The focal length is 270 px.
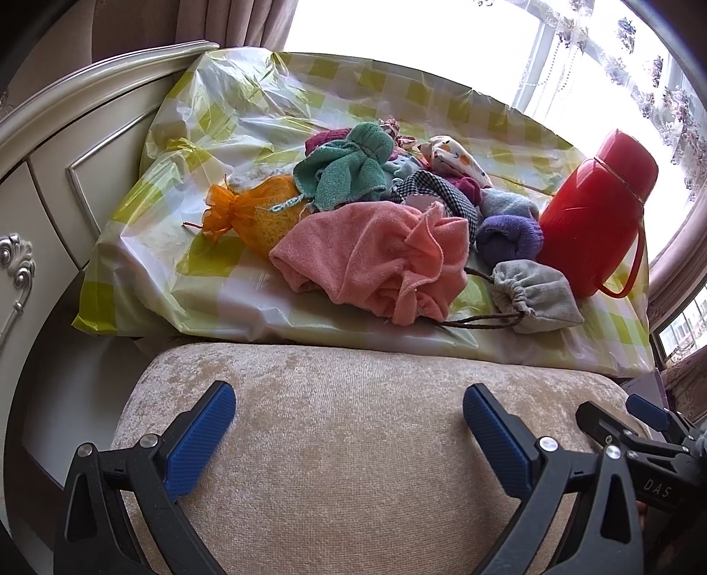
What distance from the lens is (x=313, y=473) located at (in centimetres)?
9.4

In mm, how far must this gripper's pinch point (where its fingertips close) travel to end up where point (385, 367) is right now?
33

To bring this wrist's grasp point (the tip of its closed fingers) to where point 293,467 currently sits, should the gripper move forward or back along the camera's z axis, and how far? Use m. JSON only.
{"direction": "back", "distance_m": 0.035}

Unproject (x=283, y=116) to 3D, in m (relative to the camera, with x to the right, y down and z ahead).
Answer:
(-0.117, -0.338, 0.395)

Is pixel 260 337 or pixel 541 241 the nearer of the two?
pixel 260 337

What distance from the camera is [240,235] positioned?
21.3cm

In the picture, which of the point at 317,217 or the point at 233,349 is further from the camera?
the point at 317,217

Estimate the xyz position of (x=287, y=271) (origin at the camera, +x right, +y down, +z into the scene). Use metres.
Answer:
(-0.046, -0.025, 0.200)

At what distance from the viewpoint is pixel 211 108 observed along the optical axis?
0.900ft

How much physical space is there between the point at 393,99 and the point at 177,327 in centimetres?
60.8

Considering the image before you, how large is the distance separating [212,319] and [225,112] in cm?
32.7

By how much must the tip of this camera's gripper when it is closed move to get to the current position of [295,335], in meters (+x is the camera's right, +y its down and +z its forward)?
(-0.037, -0.013, 0.057)

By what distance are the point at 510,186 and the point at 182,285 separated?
22.71 inches

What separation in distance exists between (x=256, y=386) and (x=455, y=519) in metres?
0.114

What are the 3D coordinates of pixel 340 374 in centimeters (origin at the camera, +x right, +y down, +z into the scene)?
(-0.5, 3.8, 14.7)

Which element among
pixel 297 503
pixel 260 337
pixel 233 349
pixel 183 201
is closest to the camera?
pixel 297 503

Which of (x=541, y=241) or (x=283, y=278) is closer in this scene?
(x=283, y=278)

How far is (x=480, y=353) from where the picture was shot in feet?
0.655

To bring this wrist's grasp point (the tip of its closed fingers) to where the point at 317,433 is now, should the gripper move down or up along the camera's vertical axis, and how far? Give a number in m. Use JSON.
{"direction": "down", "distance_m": 0.022}

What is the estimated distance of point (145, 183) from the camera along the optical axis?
7.31 inches

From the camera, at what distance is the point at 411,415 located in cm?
12.1

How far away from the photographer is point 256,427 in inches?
4.38

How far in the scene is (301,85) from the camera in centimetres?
43.6

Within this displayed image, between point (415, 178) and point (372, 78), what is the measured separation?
0.428 metres

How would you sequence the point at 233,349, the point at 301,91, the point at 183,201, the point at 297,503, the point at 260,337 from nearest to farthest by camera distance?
the point at 297,503
the point at 233,349
the point at 260,337
the point at 183,201
the point at 301,91

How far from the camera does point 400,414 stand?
122mm

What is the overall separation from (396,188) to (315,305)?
6.17 inches
